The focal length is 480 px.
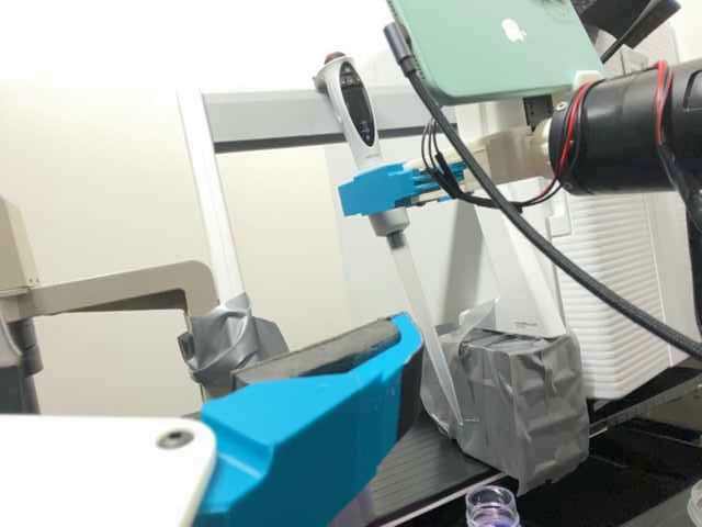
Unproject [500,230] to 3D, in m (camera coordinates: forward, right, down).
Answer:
(0.473, 0.148, -0.034)

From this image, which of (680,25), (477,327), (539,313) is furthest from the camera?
(680,25)

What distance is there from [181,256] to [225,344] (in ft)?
1.155

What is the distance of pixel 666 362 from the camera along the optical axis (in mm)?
528

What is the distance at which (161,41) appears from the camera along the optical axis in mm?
671

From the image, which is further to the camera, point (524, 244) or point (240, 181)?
point (240, 181)

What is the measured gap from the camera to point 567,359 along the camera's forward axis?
45.2cm

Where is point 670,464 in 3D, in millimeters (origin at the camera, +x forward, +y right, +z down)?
(665, 440, 277)

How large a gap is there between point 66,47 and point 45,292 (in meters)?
0.455

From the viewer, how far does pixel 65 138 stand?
621 mm

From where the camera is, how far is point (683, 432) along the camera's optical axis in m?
0.667

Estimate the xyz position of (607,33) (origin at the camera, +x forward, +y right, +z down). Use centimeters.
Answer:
(49.9, 26.4, -23.8)

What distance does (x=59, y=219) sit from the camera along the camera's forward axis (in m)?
0.613

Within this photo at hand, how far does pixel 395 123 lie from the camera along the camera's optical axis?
47.4 centimetres

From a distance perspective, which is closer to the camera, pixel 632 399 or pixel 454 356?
pixel 454 356

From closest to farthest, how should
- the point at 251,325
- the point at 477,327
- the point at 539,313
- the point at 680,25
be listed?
the point at 251,325 < the point at 539,313 < the point at 477,327 < the point at 680,25

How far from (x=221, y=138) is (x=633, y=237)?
0.426 m

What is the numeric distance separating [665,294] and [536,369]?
0.217 metres

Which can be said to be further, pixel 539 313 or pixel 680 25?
pixel 680 25

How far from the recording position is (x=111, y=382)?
64.2 centimetres

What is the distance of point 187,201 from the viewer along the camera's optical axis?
2.217 ft

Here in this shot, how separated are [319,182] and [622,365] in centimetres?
48.7

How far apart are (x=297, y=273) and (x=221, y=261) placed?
370 mm
